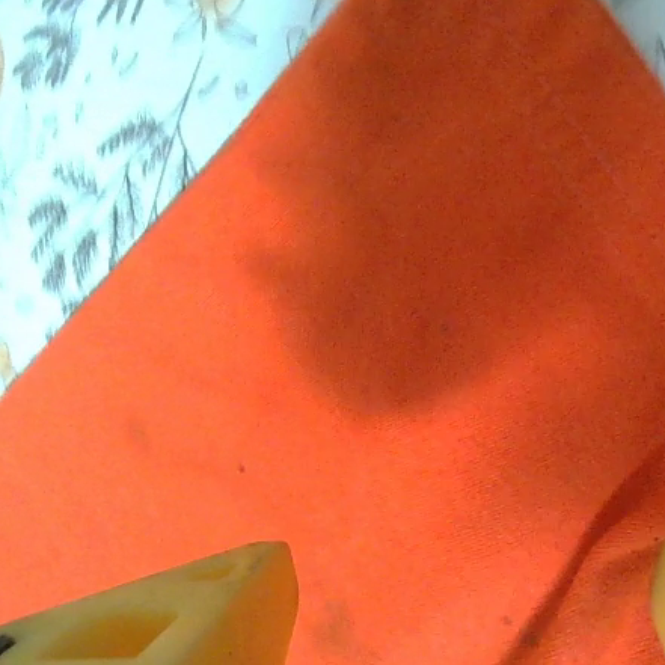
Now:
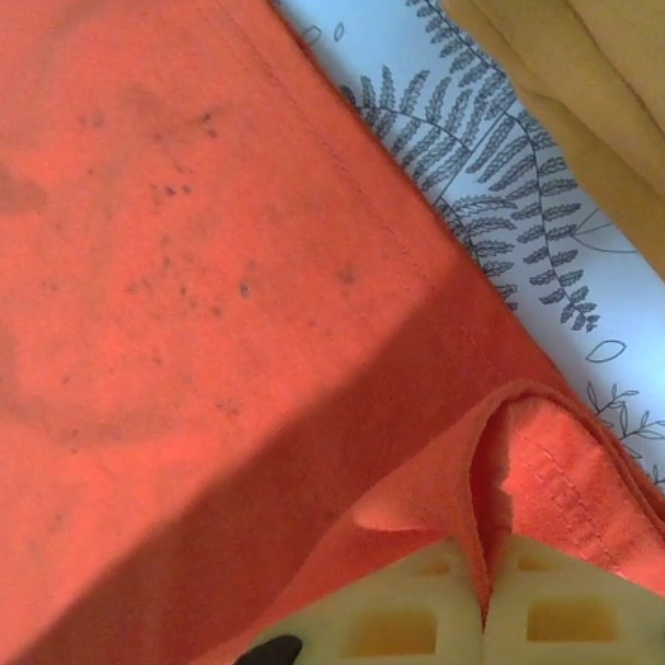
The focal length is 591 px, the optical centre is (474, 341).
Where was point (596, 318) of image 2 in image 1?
out of view
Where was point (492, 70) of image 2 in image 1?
out of view
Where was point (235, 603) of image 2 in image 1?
out of view
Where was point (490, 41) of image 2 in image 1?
out of view
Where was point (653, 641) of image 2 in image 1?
on the gripper
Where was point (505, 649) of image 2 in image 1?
on the gripper
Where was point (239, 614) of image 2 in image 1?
out of view
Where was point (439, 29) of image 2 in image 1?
out of view
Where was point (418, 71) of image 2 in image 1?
out of view
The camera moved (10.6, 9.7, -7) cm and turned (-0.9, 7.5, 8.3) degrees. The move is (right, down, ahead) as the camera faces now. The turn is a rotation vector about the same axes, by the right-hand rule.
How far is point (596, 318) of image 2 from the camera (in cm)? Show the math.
Same point in image 1: out of view, so can't triangulate
Depth by eye: about 13.7 cm
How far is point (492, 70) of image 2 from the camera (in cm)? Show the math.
Same point in image 1: out of view, so can't triangulate
Depth by eye: about 13.6 cm
